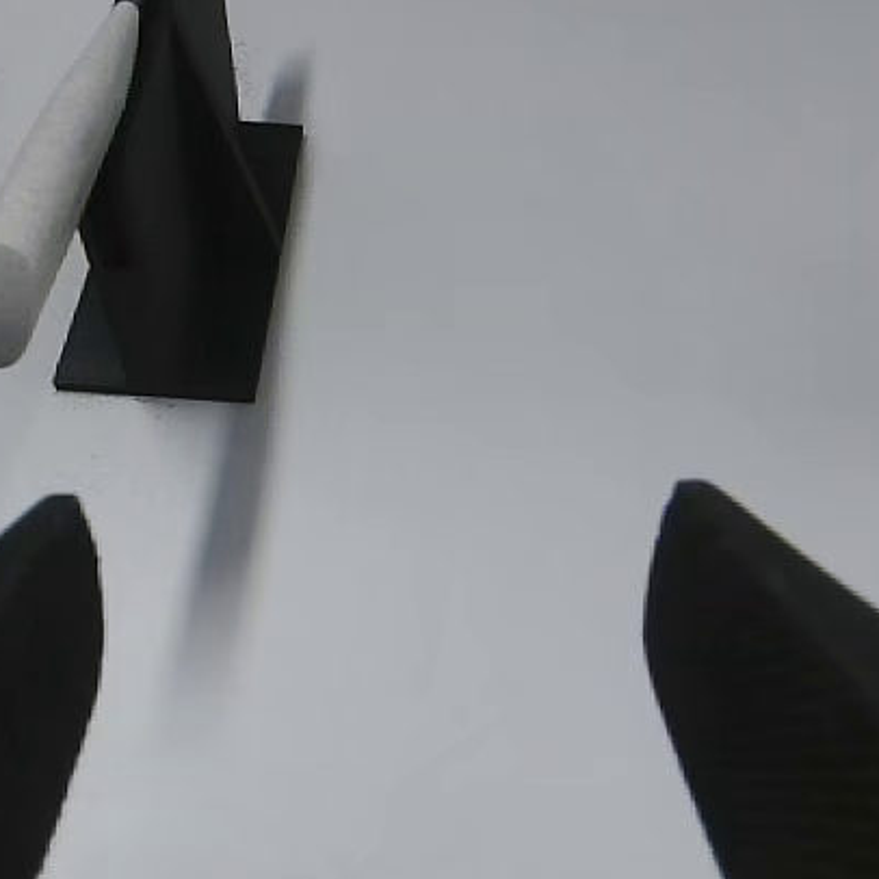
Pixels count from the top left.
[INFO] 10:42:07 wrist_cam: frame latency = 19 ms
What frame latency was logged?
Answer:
19 ms
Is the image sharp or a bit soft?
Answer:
a bit soft
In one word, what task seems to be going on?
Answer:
grasping
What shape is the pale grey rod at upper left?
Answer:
long and cylindrical
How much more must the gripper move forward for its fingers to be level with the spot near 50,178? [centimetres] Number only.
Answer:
17.9
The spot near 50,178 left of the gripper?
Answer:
Yep.
